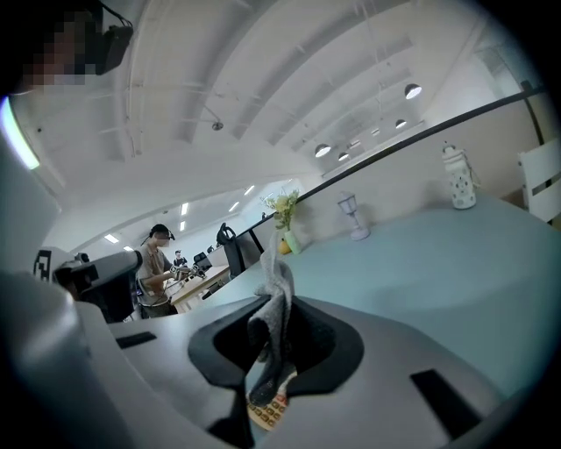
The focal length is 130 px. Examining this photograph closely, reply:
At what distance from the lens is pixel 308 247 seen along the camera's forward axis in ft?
2.133

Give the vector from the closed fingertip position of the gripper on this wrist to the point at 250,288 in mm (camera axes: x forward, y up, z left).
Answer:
(403, -196, 124)

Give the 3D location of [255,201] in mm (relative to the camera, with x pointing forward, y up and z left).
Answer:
(5477, 1145, 1122)

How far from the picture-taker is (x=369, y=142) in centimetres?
397.4

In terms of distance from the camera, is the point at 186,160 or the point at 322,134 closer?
the point at 186,160

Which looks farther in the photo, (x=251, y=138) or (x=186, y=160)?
(x=251, y=138)

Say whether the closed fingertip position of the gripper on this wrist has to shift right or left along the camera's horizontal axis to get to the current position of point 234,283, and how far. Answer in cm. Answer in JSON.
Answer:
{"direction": "left", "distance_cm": 25.3}

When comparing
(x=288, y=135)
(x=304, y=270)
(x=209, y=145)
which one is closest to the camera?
(x=304, y=270)

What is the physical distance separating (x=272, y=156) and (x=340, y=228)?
411.1 cm

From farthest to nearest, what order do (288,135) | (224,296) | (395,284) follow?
(288,135)
(224,296)
(395,284)

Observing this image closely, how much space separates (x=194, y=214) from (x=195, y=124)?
3.370m

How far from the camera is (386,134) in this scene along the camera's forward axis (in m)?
3.441

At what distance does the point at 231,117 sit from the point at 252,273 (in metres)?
3.513

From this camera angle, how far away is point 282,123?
3.460 m

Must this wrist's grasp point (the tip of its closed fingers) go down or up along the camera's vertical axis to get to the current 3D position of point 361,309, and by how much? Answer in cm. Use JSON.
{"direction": "down", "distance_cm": 8.7}

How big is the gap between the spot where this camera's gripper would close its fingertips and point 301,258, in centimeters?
47.4

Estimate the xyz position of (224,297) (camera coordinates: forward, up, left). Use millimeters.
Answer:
(535, -315, 260)

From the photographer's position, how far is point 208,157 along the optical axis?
2.535 metres

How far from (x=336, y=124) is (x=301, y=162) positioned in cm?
201.5

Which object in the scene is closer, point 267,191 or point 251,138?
point 251,138

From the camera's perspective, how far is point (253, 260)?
118.0cm

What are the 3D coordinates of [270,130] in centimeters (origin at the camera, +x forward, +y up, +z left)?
(351.0, 300.9, 35.6)

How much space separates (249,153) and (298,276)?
12.507 feet

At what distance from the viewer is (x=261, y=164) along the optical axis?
355.7cm

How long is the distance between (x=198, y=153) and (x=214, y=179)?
74.1 centimetres

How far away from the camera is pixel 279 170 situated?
397.4cm

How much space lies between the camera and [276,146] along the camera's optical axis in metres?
4.212
